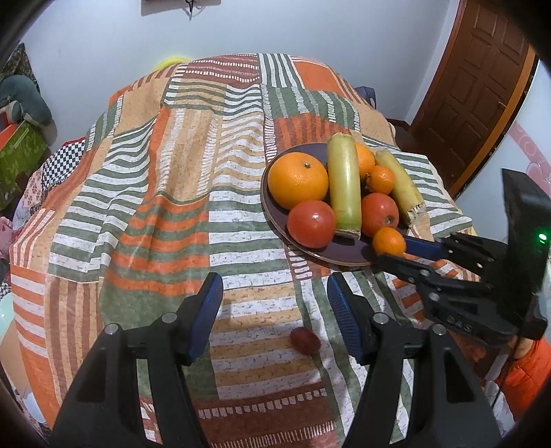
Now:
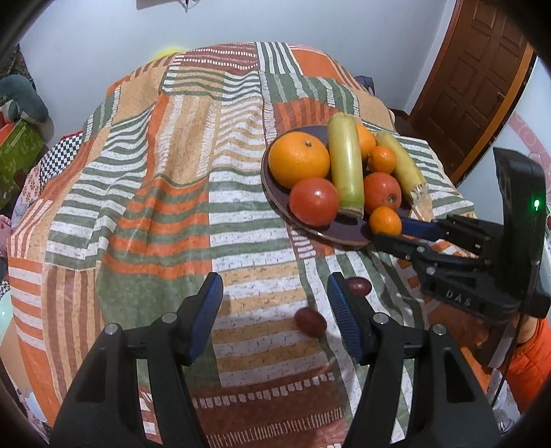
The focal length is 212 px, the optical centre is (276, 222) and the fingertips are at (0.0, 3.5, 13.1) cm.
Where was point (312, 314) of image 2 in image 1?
[306, 333]
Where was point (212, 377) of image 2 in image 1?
[210, 390]
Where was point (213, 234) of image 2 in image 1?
[213, 254]
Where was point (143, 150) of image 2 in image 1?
[145, 165]
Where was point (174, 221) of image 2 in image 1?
[175, 238]
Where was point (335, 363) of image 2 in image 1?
[327, 380]
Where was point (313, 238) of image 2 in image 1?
[310, 260]
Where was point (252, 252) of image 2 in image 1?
[250, 272]
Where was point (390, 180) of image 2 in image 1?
[388, 201]
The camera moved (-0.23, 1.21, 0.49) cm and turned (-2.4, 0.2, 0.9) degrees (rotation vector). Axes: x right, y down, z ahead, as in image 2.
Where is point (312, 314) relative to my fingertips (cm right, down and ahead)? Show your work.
In image 1: (306, 333)
Lens distortion: too large to triangulate
Depth ≈ 15.0 cm
Right of the camera ≈ 2.7 cm
Down from the camera ≈ 7.0 cm
Offset = (right, down, depth) - fingertips = (2.7, 7.0, 15.0) - (0.0, 3.5, 13.1) = (2.7, 3.5, 1.9) cm
Is that point where the fingertips would close? no
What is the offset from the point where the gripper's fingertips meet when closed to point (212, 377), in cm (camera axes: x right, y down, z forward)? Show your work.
In image 1: (210, 390)
Lens distortion: too large to triangulate
Depth ≈ 12.5 cm
Right of the camera ≈ -4.9 cm
Down from the camera ≈ 11.9 cm
Offset = (right, down, depth) - fingertips = (-4.9, 11.9, 12.5) - (0.0, 3.5, 13.1) = (-4.9, 8.4, -0.6) cm
Is that point where the fingertips would close? no
